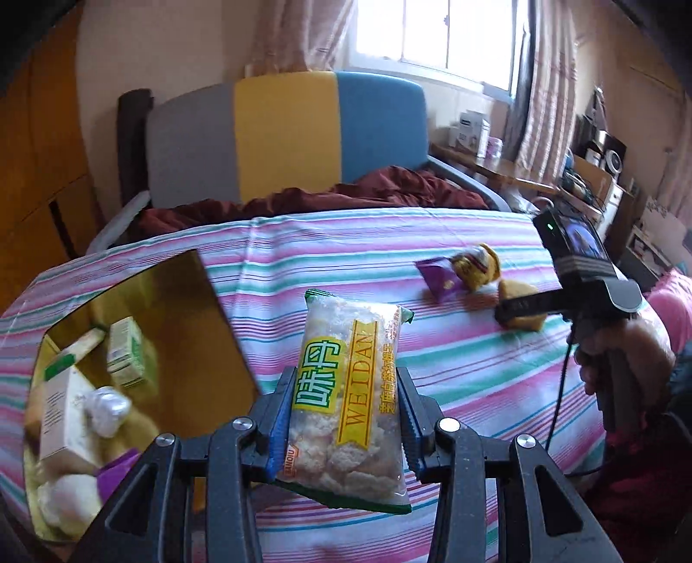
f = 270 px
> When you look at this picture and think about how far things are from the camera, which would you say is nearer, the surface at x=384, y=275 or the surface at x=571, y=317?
the surface at x=571, y=317
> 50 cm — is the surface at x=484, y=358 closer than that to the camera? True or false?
true
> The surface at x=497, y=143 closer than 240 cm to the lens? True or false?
true
